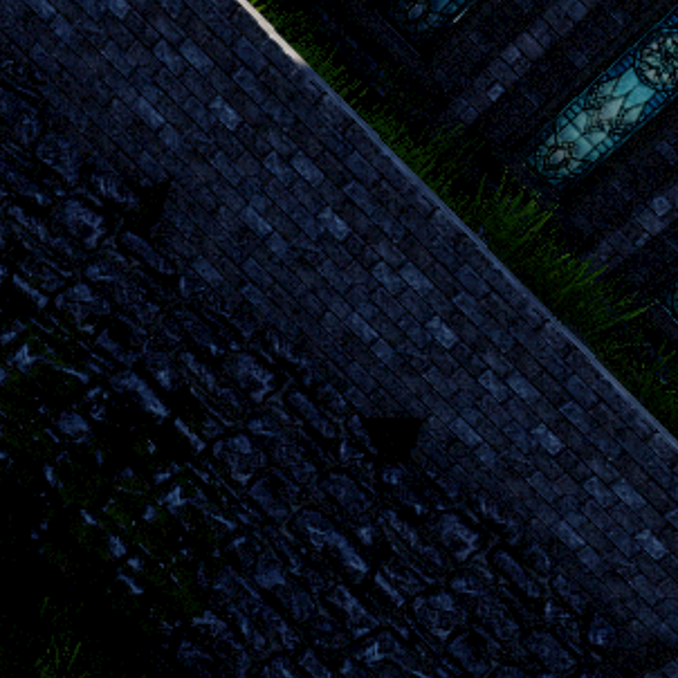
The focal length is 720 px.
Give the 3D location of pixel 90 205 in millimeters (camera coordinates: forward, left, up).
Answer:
(7142, 2565, 1390)

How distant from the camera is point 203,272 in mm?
7310

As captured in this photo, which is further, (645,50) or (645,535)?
(645,50)

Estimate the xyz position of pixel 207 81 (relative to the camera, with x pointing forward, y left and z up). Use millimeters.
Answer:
(6632, 1274, 2483)

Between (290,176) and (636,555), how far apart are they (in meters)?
5.15

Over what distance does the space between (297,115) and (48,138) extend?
2592mm

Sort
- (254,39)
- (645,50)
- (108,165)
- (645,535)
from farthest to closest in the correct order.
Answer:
(645,50) → (645,535) → (108,165) → (254,39)

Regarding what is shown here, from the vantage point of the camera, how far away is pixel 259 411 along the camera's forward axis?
760cm

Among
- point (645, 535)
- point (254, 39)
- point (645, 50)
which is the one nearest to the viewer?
point (254, 39)

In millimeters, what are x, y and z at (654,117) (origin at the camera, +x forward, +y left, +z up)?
(10355, -4496, 3215)

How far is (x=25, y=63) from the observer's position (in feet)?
22.4

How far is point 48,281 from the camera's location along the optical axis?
733cm

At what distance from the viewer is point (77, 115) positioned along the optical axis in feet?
22.7

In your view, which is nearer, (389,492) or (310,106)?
(310,106)

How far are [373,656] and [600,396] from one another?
12.1 feet

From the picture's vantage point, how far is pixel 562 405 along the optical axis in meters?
7.24

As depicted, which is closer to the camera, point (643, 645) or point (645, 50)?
point (643, 645)

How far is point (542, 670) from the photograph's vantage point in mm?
8076

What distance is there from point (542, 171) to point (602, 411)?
4.93 meters

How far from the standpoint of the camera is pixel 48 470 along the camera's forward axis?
7.80m

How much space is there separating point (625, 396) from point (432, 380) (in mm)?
1822

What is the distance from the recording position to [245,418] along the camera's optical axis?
7652 mm

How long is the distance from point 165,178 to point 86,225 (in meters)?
0.96
